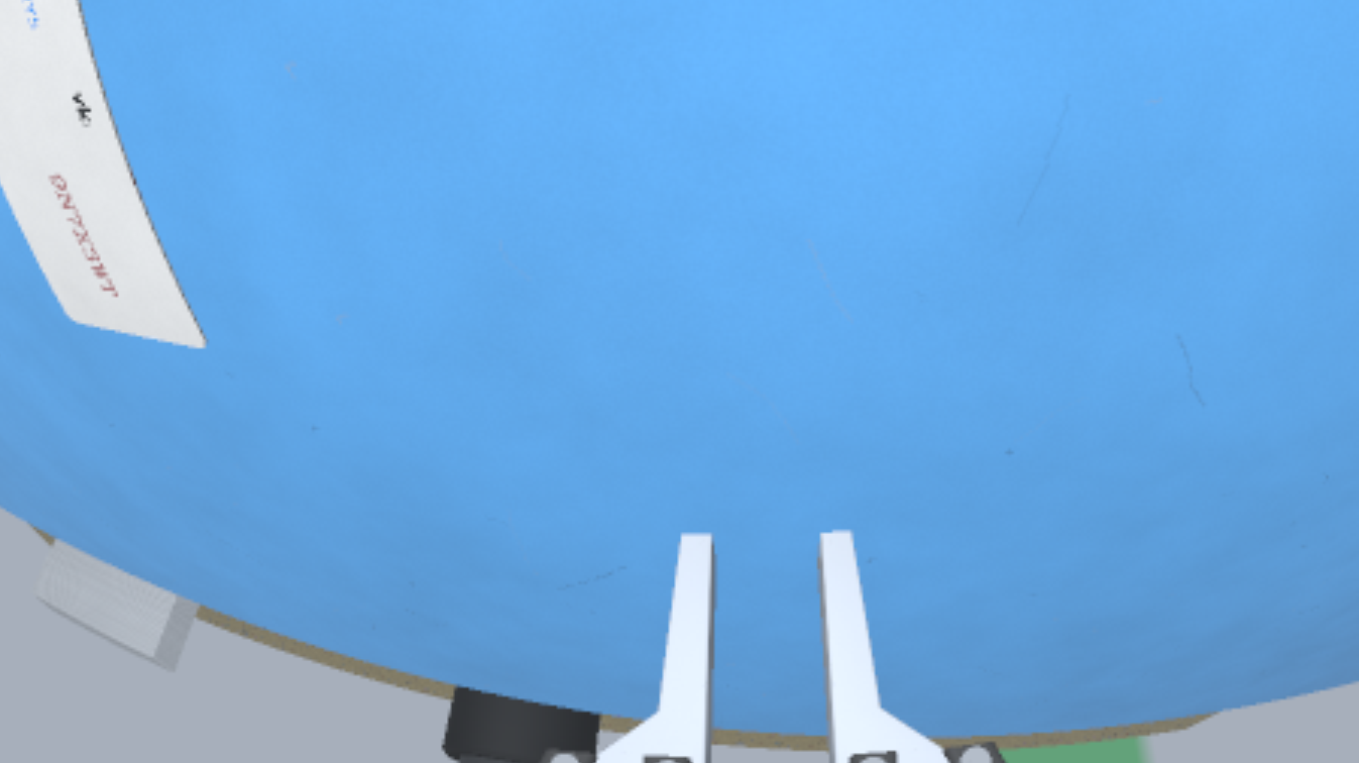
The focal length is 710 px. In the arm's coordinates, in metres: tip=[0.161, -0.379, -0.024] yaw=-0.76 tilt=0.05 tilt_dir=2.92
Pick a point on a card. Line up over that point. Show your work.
Card: pixel (77, 168)
Spot straight below the gripper: (769, 464)
Gap right in the image ~ -0.131 m
Gap up in the image ~ 0.077 m
Image right, in the arm's axes = (cos(yaw), sin(yaw)) = (cos(-0.76), sin(-0.76)) = (0.725, -0.689)
Image up, in the arm's axes = (-sin(yaw), cos(yaw)) = (0.689, 0.725)
Move = gap right * image right + gap up * image up = -0.131 * (0.725, -0.689) + 0.077 * (0.689, 0.725) = (-0.042, 0.146) m
Goal = tip + move = (0.161, -0.379) + (-0.042, 0.146) = (0.119, -0.233) m
Length of the move = sqrt((-0.042)**2 + 0.146**2) = 0.152 m
Lined up before the move (within 0.02 m)? 0.152 >= 0.02, so no
